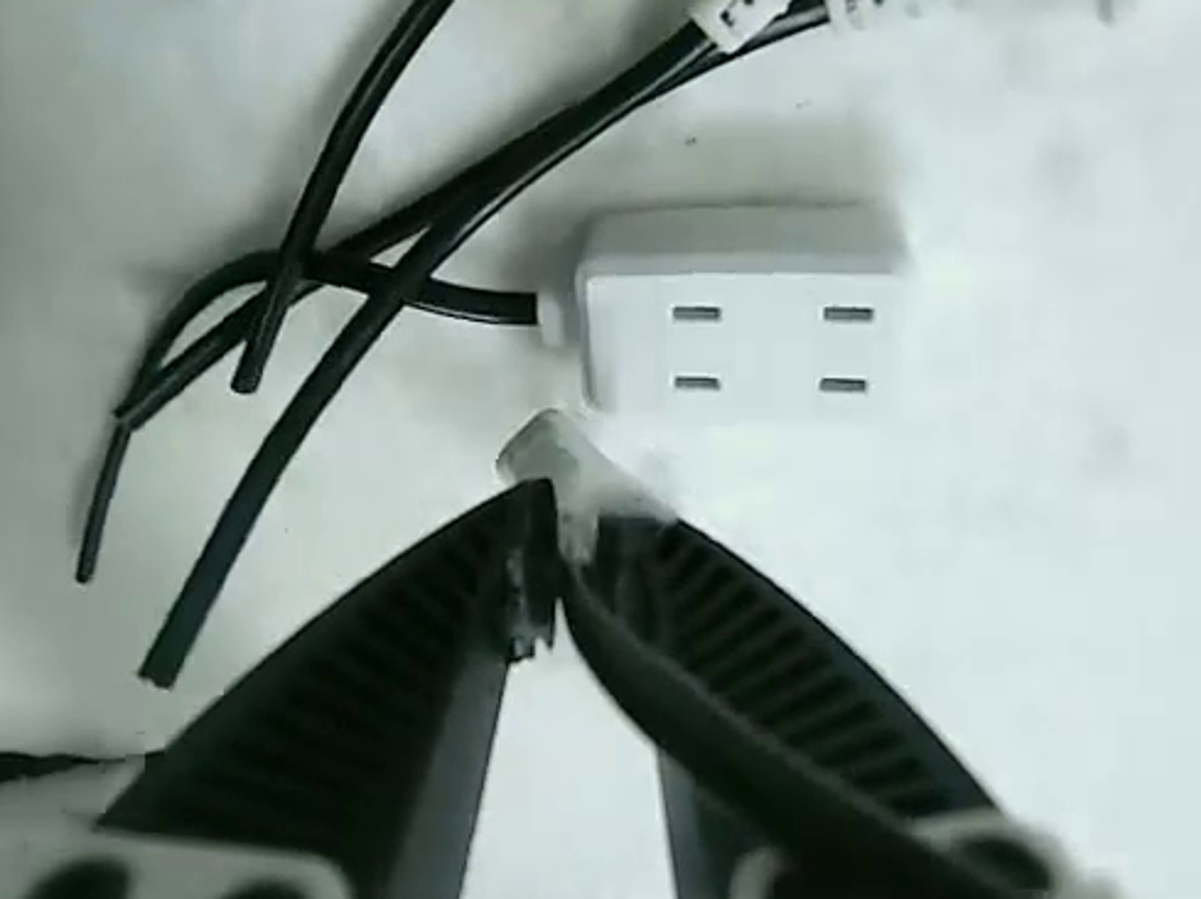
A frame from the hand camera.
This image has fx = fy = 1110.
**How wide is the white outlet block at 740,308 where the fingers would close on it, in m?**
0.033 metres.

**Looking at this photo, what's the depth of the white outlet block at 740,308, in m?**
0.161 metres.

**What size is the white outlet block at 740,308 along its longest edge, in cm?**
4.8 centimetres.

